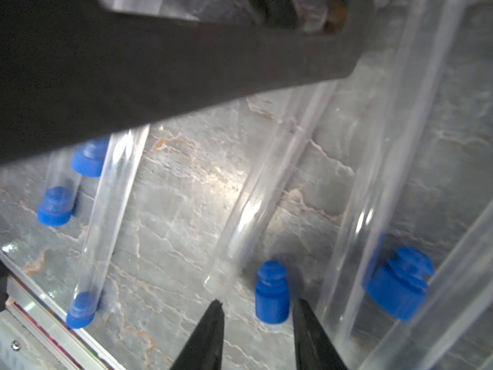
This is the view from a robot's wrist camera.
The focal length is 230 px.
**What gripper opening do I need for the blue stopper near column 271, row 289 (metres)? Digits only.**
0.014

**how far the blue stopper near column 271, row 289 from the test tube near column 305, row 102
Use metres. Digits only.**
0.070

